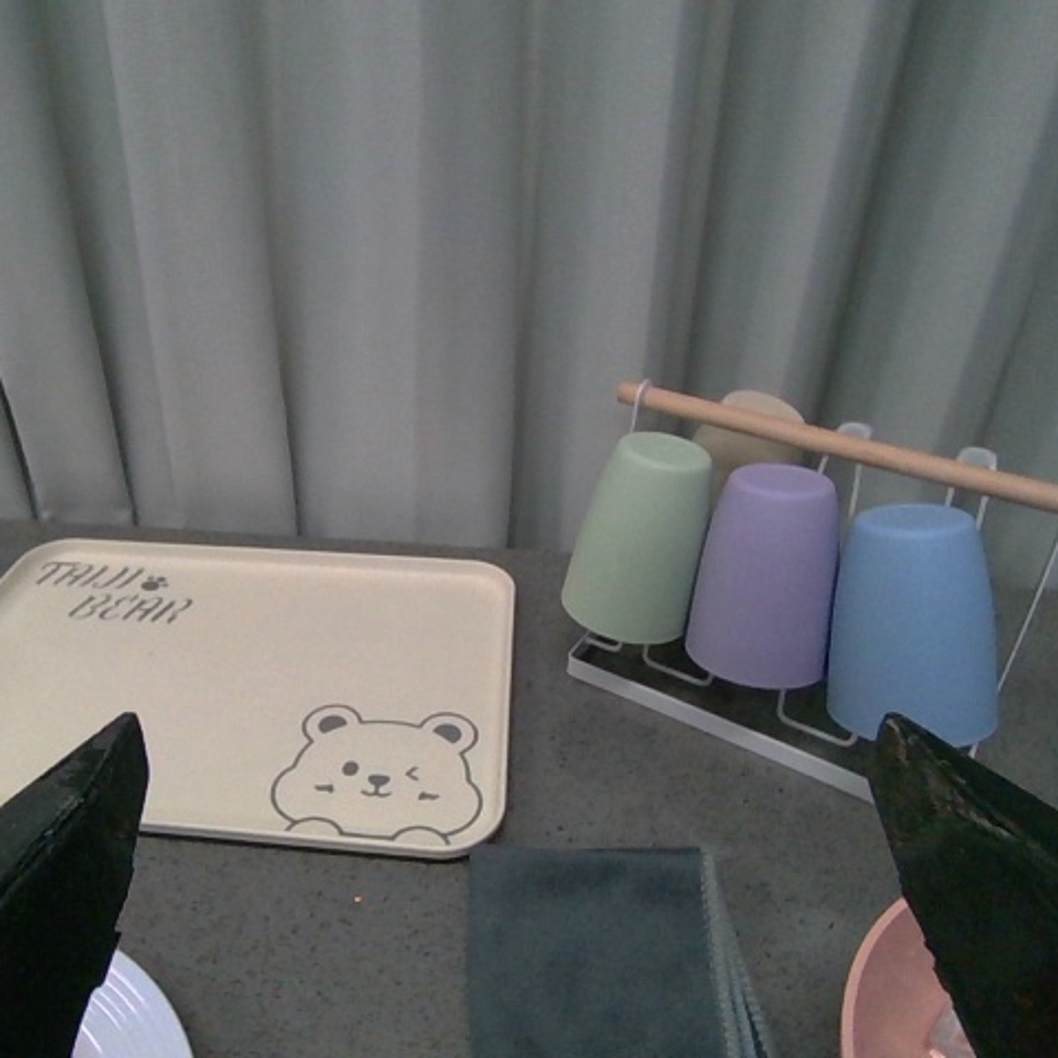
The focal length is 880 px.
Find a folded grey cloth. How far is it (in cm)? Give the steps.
Position in the image: (596, 951)
Opposite edges: (468, 952), (739, 952)
Span in pixels = 739 - 468 = 271 px
Physical span ≈ 11.9 cm
Depth = focal length * physical span / span in pixels = 880 * 11.9 / 271 = 38.6 cm
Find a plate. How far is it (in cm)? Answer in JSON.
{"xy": [122, 1021], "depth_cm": 34.0}
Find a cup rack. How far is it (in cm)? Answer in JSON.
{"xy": [878, 452], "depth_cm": 45.8}
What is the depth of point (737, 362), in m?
0.642
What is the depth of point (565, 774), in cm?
48.9
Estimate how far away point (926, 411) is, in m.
0.622
